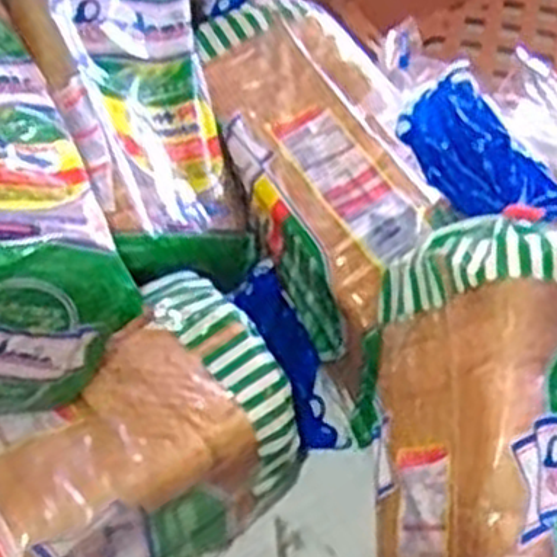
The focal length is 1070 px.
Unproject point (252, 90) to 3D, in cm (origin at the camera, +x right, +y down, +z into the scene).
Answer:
(-1.6, -11.7, 67.0)

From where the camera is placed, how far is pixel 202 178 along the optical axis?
2.029 ft

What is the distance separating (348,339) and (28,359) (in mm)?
198

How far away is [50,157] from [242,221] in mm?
120

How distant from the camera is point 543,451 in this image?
0.47 m

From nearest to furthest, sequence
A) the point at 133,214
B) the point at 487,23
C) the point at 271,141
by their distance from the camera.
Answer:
the point at 133,214, the point at 271,141, the point at 487,23

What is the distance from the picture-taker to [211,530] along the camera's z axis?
0.56 metres

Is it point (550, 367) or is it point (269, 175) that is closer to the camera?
point (550, 367)

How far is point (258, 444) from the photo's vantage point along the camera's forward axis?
0.54 metres

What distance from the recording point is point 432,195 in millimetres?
599

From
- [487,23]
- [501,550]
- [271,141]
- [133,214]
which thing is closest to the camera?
[501,550]

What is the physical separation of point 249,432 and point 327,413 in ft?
0.36

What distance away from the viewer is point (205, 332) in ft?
1.82

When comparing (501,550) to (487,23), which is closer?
(501,550)

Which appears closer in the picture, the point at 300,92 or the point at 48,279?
the point at 48,279

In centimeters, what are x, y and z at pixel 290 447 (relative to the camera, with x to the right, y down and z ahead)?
(0.6, 8.9, 56.0)

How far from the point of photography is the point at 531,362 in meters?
0.49

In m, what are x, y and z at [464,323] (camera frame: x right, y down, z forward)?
(0.090, 0.022, 0.511)

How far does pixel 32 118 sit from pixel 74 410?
0.15 m

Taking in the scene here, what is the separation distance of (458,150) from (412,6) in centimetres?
29.9

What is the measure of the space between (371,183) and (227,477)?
0.614 ft

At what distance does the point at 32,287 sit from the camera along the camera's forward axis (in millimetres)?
481

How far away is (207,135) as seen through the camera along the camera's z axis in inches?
25.24
